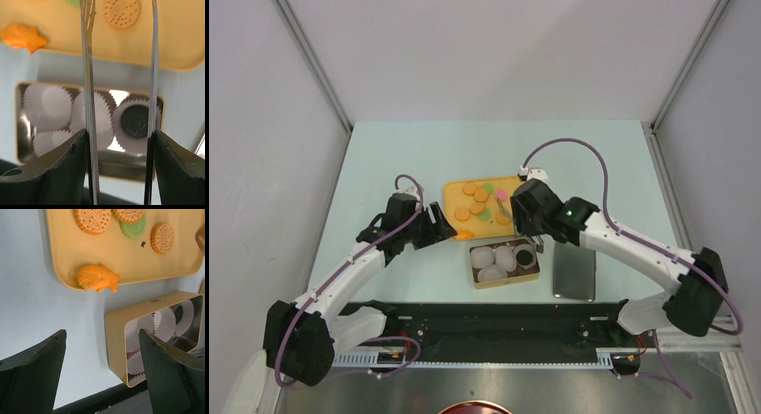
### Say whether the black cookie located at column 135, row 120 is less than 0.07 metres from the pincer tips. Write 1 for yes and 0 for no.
0

